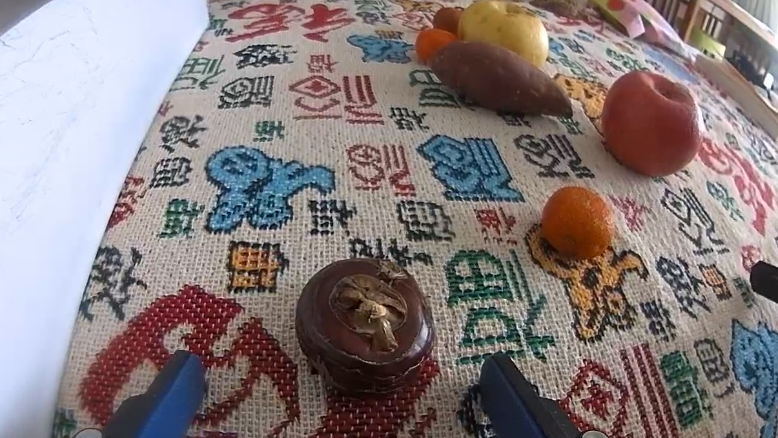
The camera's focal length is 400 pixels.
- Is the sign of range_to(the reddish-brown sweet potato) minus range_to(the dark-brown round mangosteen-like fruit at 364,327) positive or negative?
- positive
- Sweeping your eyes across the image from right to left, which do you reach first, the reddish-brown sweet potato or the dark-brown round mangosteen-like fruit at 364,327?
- the reddish-brown sweet potato
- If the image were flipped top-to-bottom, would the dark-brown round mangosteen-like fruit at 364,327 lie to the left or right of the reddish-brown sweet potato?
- left
